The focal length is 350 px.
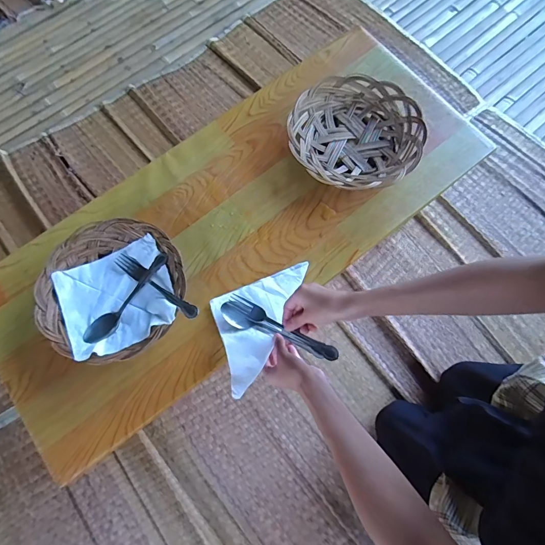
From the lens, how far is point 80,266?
0.596 meters

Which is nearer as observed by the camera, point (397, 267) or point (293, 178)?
point (293, 178)

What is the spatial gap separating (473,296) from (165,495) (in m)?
0.766

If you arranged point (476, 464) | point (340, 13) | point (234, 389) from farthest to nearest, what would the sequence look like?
point (340, 13) > point (234, 389) > point (476, 464)

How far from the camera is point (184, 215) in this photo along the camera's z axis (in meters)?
0.638

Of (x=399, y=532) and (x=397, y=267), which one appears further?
(x=397, y=267)

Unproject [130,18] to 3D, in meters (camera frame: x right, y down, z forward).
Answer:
(-0.487, -0.871, 1.201)

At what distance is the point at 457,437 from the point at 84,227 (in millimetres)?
656

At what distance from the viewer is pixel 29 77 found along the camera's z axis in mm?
1133

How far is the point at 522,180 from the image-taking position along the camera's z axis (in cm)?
95.5

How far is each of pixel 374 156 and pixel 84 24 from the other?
3.886 feet

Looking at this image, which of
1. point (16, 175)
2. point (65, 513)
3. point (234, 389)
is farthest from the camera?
point (16, 175)

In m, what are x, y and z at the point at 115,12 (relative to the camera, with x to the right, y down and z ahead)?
(-0.536, -0.891, 1.201)

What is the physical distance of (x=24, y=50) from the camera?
1.169m

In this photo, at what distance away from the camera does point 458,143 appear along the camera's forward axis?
2.199ft

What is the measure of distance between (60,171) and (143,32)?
22.35 inches

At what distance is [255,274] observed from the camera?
0.604 metres

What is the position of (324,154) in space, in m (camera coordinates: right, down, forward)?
(0.097, -0.221, 0.655)

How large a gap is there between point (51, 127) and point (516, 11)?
4.882 feet

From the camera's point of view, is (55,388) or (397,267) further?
(397,267)

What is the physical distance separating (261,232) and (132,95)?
793mm

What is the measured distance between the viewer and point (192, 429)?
0.818 metres

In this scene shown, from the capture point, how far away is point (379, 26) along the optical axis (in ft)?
3.737
